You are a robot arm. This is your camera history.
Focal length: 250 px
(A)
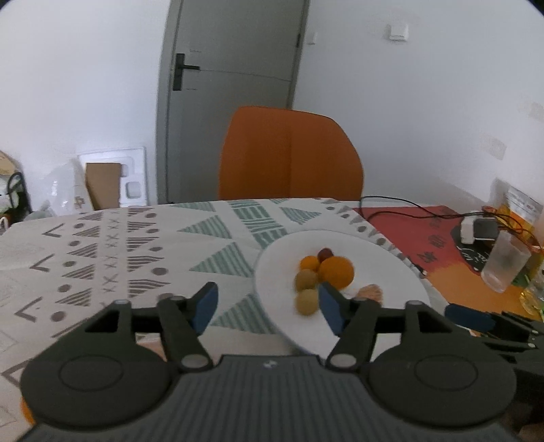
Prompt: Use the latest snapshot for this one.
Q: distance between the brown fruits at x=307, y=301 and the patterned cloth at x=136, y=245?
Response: 234 millimeters

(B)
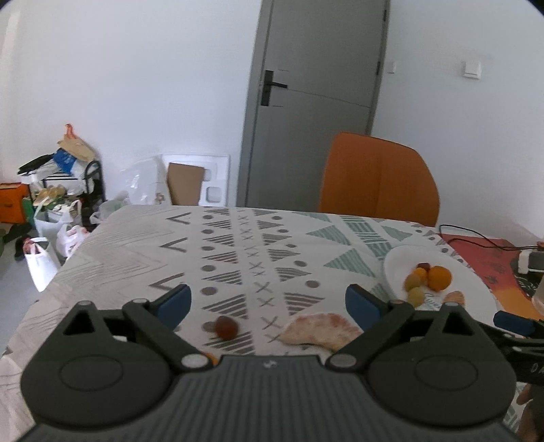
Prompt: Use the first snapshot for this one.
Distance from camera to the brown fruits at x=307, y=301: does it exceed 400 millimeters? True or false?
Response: false

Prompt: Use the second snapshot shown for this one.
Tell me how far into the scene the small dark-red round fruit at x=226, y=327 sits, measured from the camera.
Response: 226 millimeters

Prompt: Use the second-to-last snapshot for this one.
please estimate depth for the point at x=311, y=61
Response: 1336 millimeters

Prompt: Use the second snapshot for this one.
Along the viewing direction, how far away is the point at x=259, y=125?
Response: 1530 millimeters

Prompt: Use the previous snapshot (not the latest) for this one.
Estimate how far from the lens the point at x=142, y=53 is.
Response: 1067 millimeters

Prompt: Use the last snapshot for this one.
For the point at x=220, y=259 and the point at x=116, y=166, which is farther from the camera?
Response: the point at x=116, y=166

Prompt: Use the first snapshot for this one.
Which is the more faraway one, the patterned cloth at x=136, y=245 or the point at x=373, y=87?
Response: the point at x=373, y=87

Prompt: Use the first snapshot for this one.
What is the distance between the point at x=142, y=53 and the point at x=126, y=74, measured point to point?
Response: 157 millimeters

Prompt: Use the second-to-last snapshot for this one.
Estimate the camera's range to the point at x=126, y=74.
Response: 1099 millimeters

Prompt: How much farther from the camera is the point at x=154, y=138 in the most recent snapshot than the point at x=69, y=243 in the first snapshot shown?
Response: 1182 millimeters

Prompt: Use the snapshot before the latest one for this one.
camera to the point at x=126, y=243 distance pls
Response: 309 millimeters

